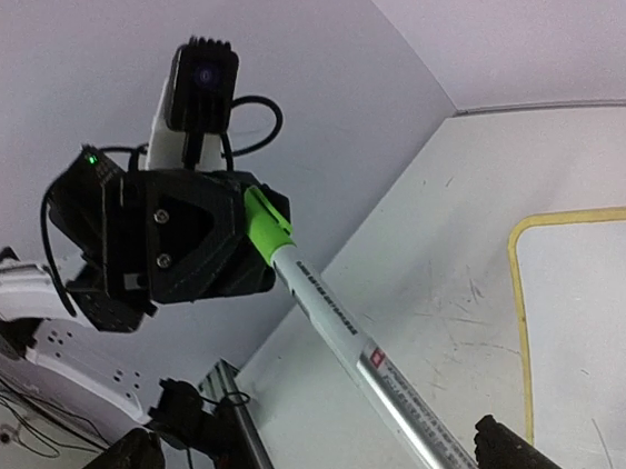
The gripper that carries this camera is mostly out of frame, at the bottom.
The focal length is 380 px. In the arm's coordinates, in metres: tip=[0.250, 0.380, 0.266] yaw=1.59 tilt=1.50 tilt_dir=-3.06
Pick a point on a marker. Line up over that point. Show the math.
Marker: at (357, 349)
Going straight down, the gripper lands: below the picture
Gap right in the picture ≈ 0.022 m
Gap up in the picture ≈ 0.017 m
Picture right, in the arm's axes = (cos(yaw), sin(yaw)) = (cos(1.59), sin(1.59)) = (-0.019, 1.000)
Picture up, in the arm's axes = (-sin(yaw), cos(yaw)) = (-1.000, -0.019)
Move = gap right * picture right + gap up * picture up = 0.022 * (-0.019, 1.000) + 0.017 * (-1.000, -0.019) = (-0.017, 0.022) m
Goal = tip + move = (0.250, 0.380) + (-0.017, 0.022) = (0.233, 0.402) m
Length of the move = sqrt((-0.017)^2 + 0.022^2) = 0.028 m
Lined up already (within 0.02 m)? 0.028 >= 0.02, so no
